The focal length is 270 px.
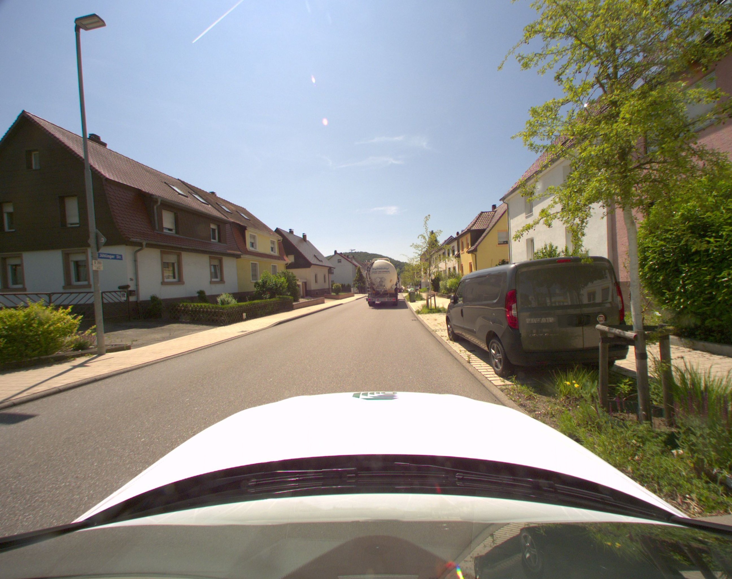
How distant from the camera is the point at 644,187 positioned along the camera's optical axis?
250 centimetres

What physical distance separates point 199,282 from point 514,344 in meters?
18.1

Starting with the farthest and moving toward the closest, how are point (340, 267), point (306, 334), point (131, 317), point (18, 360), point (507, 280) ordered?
point (340, 267)
point (131, 317)
point (306, 334)
point (18, 360)
point (507, 280)

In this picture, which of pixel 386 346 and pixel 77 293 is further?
pixel 77 293

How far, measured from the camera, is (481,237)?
27.4 m

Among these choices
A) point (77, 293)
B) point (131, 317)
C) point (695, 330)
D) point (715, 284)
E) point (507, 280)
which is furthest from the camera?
point (131, 317)

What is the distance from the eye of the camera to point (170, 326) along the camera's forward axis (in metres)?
11.8

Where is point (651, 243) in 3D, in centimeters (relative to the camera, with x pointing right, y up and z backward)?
(546, 86, -533)

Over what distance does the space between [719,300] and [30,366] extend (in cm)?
1327

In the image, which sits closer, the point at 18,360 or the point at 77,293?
the point at 18,360

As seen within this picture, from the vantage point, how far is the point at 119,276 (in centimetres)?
1259

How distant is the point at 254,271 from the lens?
2354 cm

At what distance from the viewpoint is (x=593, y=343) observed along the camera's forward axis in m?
3.53

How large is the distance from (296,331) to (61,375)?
6.01 metres

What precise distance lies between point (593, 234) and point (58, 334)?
1695cm

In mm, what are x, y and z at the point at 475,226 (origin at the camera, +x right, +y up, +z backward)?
(10848, 6280, -28519)

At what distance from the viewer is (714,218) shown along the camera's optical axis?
14.7 feet

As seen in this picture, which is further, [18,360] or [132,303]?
[132,303]

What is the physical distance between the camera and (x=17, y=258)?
13292 millimetres

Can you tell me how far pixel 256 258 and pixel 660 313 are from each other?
23.4 metres

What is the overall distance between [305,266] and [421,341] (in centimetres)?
3139

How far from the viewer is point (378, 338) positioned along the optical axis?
27.5 ft

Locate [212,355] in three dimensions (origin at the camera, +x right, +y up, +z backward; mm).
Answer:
(-3957, -1663, -6850)
